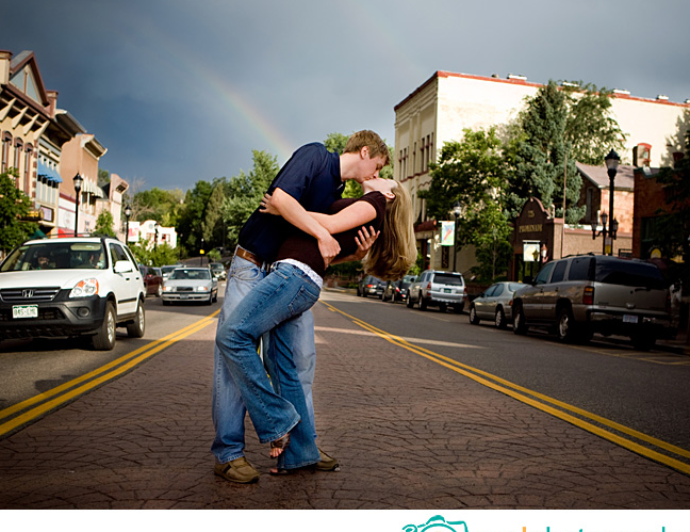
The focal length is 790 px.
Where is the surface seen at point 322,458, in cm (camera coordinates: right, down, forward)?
(-14, 113, 464)

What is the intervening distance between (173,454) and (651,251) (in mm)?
17334

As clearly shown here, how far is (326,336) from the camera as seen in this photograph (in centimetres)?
1569

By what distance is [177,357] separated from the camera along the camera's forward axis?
1100cm

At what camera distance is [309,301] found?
4.22 metres

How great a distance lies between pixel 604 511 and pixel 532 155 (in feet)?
170

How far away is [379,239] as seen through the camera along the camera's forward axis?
14.7ft

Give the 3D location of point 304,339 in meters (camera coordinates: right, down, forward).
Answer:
(-0.23, 0.42, 4.46)

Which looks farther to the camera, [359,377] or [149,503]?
[359,377]

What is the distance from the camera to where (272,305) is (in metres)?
4.10

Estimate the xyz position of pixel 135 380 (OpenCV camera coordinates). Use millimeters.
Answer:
(-2297, 1251, 8589)

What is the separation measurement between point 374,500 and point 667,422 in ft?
12.9

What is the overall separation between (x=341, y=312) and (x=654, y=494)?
71.1ft

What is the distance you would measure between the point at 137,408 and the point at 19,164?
115 ft

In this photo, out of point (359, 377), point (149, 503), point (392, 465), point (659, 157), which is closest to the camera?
point (149, 503)

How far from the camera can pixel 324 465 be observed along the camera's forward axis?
15.1 feet

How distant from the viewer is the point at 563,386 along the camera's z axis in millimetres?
9362

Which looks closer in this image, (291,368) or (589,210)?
(291,368)

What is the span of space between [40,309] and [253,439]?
6136 millimetres

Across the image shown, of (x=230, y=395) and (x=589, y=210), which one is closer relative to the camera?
(x=230, y=395)

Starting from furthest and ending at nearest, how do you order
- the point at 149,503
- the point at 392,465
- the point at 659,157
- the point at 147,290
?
the point at 659,157 → the point at 147,290 → the point at 392,465 → the point at 149,503

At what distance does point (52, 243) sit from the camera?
12.2 m

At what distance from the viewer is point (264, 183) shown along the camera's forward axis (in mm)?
75812
